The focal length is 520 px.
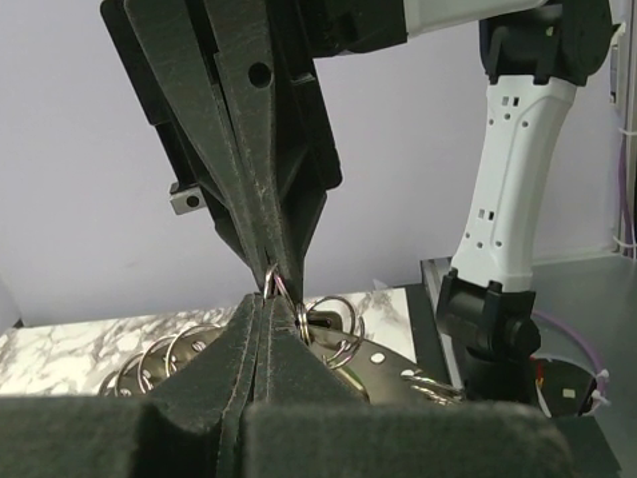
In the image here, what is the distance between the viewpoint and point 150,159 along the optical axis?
0.802 m

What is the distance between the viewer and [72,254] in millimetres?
886

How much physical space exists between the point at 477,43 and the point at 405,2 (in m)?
0.424

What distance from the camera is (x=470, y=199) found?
2.666ft

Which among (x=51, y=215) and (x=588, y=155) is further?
(x=51, y=215)

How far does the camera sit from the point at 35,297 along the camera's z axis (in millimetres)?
933

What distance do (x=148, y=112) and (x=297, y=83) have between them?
62mm

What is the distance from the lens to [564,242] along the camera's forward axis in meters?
0.814

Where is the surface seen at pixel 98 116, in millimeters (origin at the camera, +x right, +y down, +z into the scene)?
(-336, -186, 777)

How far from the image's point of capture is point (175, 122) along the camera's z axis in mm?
199

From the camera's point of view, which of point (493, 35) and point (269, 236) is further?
point (493, 35)

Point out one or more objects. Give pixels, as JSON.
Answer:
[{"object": "ring", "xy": [331, 317]}]

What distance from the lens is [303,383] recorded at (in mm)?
84

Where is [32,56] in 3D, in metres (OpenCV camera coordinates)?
(-0.421, -0.268, 0.742)

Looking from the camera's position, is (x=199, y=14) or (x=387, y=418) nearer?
(x=387, y=418)

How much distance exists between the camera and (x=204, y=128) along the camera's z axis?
0.181m

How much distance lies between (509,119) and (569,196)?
0.376m

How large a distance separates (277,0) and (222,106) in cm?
6.1
